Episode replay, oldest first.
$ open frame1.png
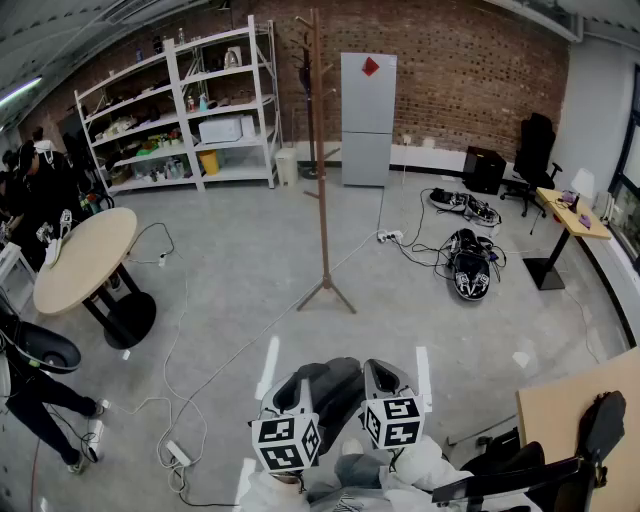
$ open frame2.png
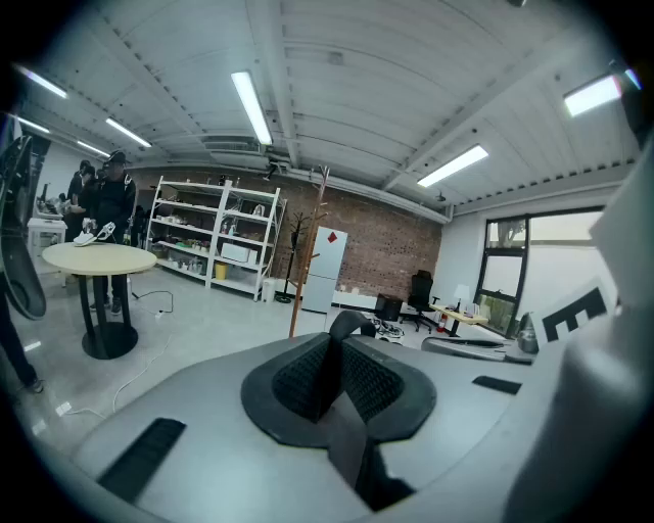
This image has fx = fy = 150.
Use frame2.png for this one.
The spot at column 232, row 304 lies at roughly 2.05 meters from the camera.
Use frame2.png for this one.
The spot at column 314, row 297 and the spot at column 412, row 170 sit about 2.61 meters from each other.
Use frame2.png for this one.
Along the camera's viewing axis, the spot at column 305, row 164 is 2.90 meters out.
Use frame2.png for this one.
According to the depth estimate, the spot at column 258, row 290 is 2.42 meters from the camera.
